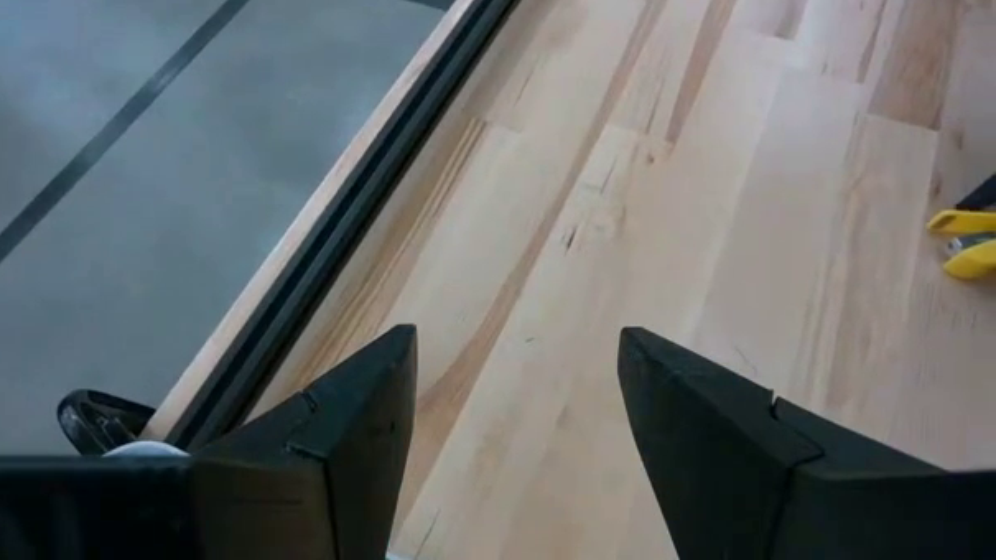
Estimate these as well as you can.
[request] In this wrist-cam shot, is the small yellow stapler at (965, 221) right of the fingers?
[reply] Yep
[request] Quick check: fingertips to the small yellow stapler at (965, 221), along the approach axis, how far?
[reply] The approach depth from the fingertips to the small yellow stapler at (965, 221) is about 16.5 cm.
